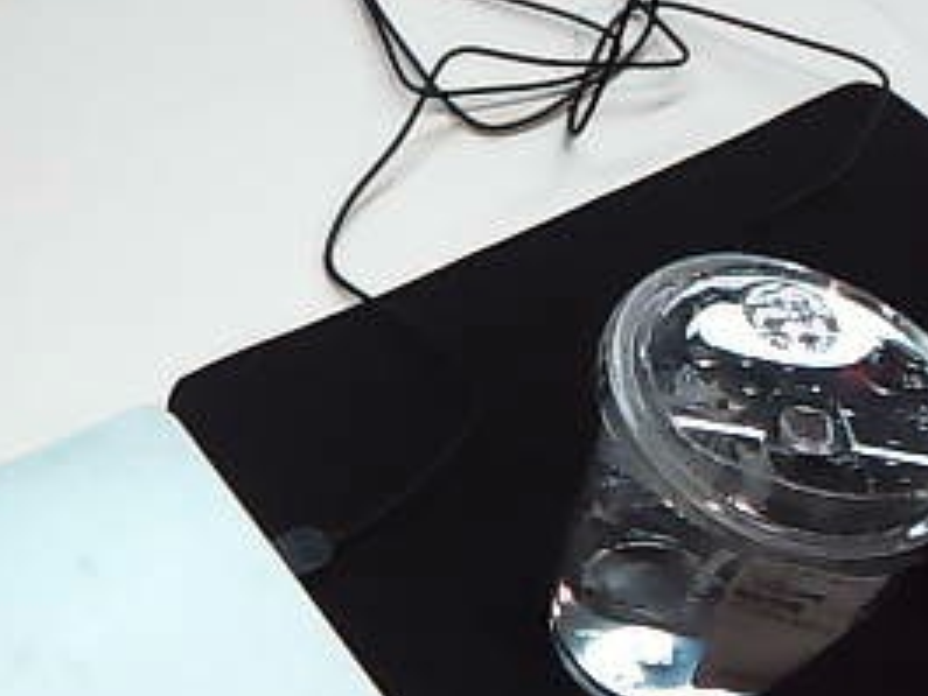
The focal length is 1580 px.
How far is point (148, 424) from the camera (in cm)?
50.1
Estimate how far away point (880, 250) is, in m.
0.61
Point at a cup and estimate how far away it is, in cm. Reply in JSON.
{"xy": [761, 484], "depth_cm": 37.9}
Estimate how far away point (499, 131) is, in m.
0.64
